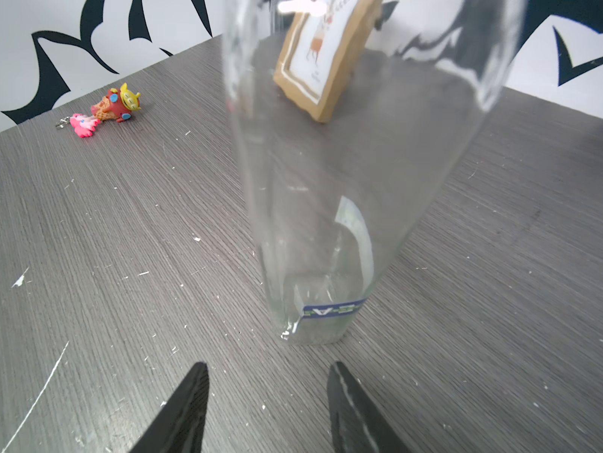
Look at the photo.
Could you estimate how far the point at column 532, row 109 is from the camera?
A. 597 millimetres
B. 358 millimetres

B

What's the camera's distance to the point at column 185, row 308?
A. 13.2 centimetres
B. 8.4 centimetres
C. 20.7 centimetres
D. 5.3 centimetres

C

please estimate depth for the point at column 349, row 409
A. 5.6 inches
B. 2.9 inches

B

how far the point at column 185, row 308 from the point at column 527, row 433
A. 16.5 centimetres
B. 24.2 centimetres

B

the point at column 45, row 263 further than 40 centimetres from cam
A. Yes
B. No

B

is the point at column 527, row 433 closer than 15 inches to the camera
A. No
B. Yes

B

